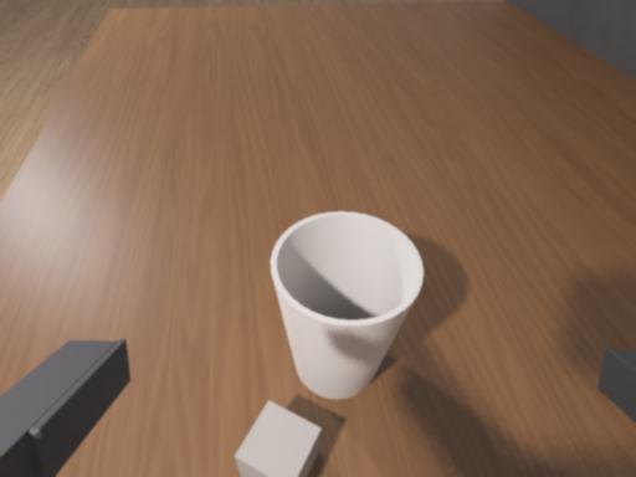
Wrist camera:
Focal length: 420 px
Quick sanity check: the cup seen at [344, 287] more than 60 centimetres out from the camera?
no
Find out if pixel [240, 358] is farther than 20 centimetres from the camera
yes
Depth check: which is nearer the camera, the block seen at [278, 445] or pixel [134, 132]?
the block seen at [278, 445]
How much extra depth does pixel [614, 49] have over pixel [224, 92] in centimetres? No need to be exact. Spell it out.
eleven centimetres
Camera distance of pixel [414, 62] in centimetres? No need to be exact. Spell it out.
seventy-two centimetres
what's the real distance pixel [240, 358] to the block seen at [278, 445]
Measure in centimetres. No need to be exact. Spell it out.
nine centimetres
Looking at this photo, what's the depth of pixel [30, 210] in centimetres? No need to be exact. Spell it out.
forty-two centimetres
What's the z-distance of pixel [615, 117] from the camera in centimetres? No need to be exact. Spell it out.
sixty centimetres
